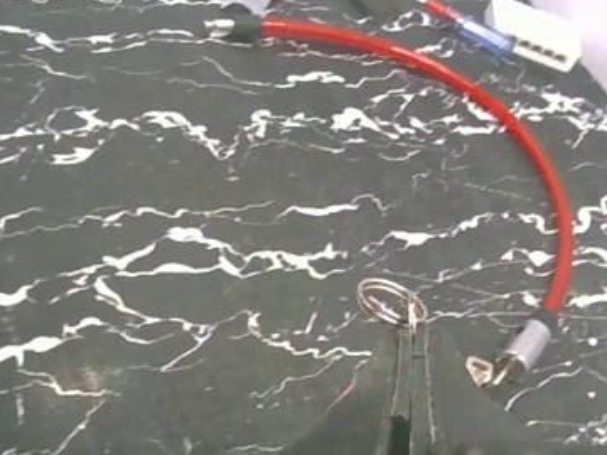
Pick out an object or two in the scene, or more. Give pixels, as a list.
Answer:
- red cable lock (511,120)

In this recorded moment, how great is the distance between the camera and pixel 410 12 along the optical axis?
0.75 m

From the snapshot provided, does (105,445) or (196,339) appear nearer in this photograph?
(105,445)

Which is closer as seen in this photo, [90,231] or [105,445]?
[105,445]

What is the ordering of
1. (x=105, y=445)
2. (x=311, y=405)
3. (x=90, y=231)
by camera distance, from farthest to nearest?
1. (x=90, y=231)
2. (x=311, y=405)
3. (x=105, y=445)

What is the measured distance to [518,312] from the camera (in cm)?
51.3

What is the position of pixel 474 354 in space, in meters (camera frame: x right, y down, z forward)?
(0.113, 0.084, 0.470)

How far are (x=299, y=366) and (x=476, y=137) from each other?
30.7 cm

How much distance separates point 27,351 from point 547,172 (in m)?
0.44

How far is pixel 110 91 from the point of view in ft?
1.79

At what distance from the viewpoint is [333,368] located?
1.446 ft

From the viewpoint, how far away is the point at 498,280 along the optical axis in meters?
0.53

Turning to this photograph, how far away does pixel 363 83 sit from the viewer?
2.113ft

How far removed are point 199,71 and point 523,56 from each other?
14.40 inches

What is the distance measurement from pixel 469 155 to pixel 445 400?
0.55 meters

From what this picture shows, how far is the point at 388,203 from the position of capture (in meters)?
0.55

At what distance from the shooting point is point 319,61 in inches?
25.37

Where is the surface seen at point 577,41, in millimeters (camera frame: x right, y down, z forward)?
(306, -209, 785)
